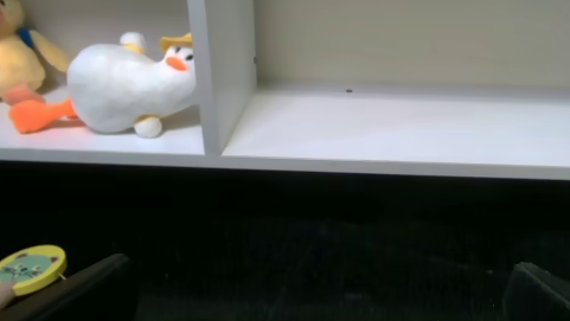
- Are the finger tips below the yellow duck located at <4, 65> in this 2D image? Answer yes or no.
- Yes.
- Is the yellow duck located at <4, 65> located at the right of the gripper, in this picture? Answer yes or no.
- no
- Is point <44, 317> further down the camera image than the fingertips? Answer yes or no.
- Yes.
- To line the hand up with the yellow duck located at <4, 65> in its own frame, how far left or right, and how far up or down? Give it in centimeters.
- Move the gripper 31.5 centimeters left and 3.5 centimeters down.
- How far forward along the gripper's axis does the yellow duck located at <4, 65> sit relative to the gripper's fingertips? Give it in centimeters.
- Around 28.9 centimeters to go.
